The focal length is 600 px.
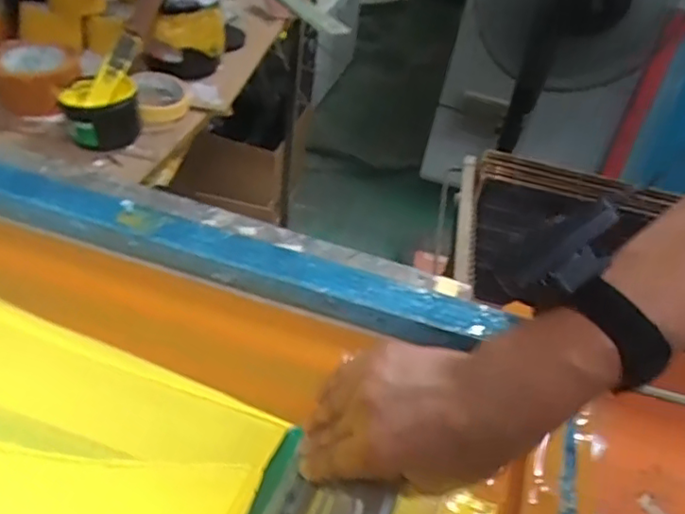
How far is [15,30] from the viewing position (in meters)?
0.866

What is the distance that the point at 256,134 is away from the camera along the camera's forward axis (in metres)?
1.932

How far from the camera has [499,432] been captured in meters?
0.310

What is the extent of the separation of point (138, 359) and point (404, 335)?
22.2 cm

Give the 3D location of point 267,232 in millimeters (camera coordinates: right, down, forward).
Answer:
(-77, -25, 621)

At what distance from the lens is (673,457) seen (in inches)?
34.61

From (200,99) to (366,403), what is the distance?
0.651 metres

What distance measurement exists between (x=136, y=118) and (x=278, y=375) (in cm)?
42.7

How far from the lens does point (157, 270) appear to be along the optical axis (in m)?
0.545

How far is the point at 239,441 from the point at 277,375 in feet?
0.206

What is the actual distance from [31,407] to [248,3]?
3.038 feet

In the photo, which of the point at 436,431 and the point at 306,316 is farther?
the point at 306,316

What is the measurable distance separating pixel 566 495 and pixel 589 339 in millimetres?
159

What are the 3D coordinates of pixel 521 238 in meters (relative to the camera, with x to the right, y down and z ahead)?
(0.298, -0.031, 1.004)

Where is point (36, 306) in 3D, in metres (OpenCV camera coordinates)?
(-0.258, 0.042, 0.507)

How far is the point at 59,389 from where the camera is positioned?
1.478ft

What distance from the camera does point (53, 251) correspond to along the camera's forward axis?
0.547 m

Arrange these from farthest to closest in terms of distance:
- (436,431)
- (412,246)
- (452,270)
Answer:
(412,246) → (452,270) → (436,431)

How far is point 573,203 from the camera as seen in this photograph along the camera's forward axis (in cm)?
91.3

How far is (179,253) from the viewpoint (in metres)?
0.542

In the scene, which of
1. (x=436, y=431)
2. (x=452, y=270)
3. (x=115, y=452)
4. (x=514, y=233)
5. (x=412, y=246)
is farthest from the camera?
(x=412, y=246)

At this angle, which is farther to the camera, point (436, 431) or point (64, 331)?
point (64, 331)

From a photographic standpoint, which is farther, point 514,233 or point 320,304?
point 514,233
